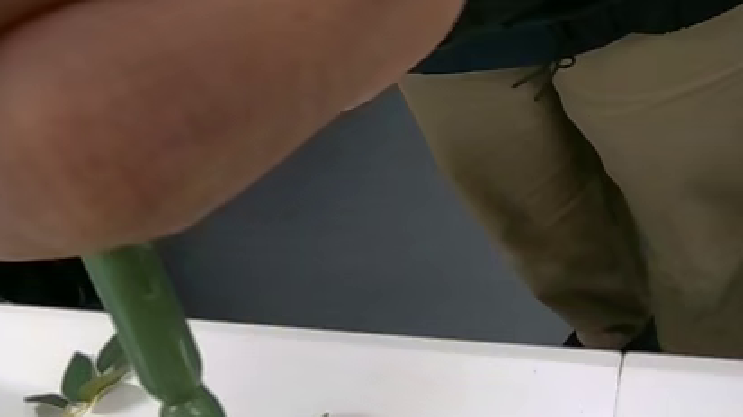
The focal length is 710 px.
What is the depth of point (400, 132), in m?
1.74
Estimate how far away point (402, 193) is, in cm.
160.5
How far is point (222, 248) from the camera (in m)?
1.77
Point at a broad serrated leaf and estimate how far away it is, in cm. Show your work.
Position in the image: (78, 372)
Endpoints: (68, 397), (87, 356)
Size in the image = sqrt((87 - 68)^2 + (397 - 356)^2) = 45 px
Real size: about 3.7 cm
Depth = focal length * real size / size in the image = 710 * 3.7 / 45 = 58.4 cm
